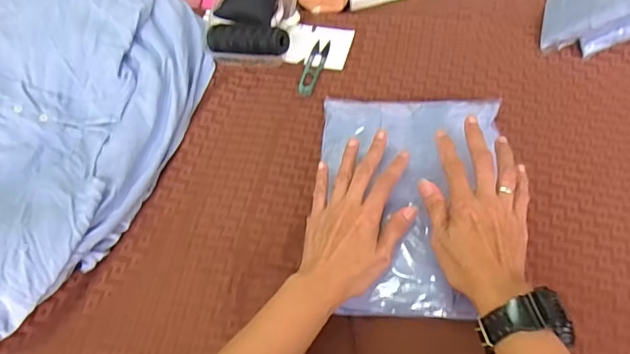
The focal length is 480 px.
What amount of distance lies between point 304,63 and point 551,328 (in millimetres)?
457

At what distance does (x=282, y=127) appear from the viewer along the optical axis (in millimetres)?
617

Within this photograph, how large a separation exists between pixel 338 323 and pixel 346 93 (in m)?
0.30

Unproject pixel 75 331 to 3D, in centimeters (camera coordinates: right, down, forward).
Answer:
(-24.3, 15.7, 48.8)

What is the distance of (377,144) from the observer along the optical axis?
50.9 centimetres

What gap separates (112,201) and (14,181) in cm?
12.3

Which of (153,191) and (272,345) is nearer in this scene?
(272,345)

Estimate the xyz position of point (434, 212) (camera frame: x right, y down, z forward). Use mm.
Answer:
(115, 34, 455)

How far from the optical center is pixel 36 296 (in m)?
0.47

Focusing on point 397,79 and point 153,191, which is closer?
point 153,191

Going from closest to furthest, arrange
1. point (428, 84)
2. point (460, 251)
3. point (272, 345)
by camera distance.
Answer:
1. point (272, 345)
2. point (460, 251)
3. point (428, 84)

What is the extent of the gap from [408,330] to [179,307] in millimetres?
236

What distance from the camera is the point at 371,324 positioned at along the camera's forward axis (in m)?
0.47

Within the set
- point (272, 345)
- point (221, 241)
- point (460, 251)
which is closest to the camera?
point (272, 345)

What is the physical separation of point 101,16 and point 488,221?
1.751 ft

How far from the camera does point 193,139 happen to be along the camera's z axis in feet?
2.01

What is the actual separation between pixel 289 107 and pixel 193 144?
0.13m

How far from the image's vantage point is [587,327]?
457mm

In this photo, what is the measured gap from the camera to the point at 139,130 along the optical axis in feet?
1.85

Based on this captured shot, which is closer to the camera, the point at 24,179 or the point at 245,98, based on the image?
the point at 24,179

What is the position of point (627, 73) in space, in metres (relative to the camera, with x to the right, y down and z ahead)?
(0.404, -0.133, 0.612)

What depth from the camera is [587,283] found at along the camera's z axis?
1.571 ft

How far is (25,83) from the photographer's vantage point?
0.60m
